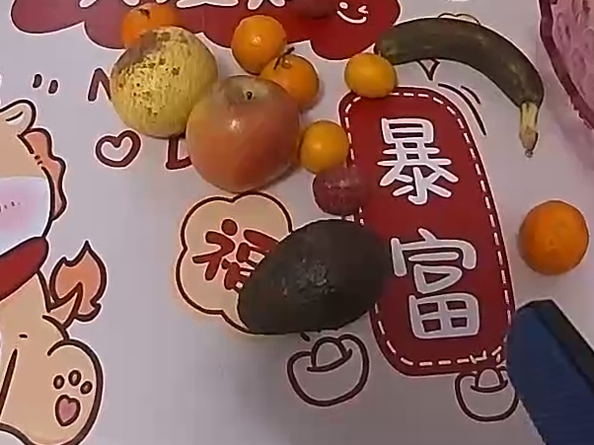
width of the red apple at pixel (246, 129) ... 0.066 meters
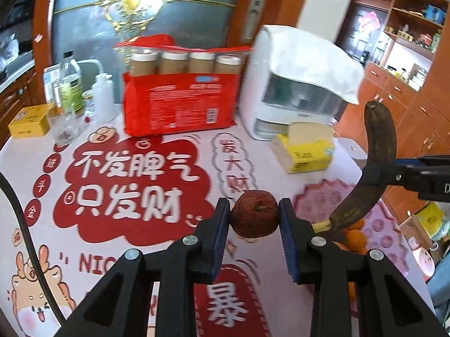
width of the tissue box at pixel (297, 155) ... 0.160 meters
